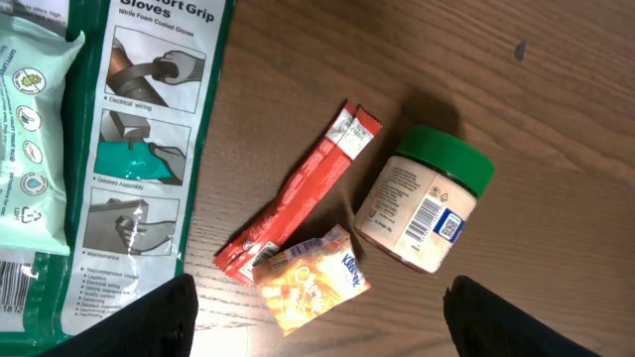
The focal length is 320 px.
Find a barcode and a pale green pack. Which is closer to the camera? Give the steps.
Barcode: at (420, 227), depth ~ 20.0 cm
Pale green pack: at (38, 55), depth ~ 15.7 cm
Depths: 15.7 < 20.0
Closer to the camera: pale green pack
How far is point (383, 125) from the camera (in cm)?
25.1
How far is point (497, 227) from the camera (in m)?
0.298
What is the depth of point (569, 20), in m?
0.281
